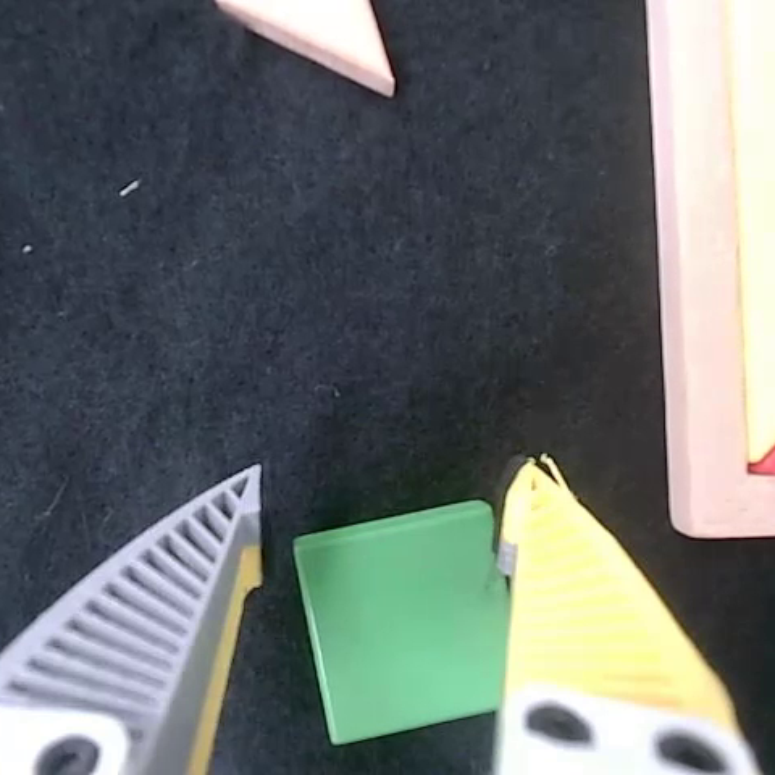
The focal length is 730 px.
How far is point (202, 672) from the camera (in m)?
0.089
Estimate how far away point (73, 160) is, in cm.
13.4
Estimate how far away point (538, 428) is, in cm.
13.2
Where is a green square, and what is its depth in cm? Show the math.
Position in the image: (397, 614)
Edge pixels: (389, 518), (432, 724)
Span in pixels = √((432 − 389)² + (724 − 518)²) = 210 px
Real span ≈ 3.5 cm
Distance from the camera = focal length × real span ÷ span in pixels = 730 × 3.5 ÷ 210 = 12.2 cm
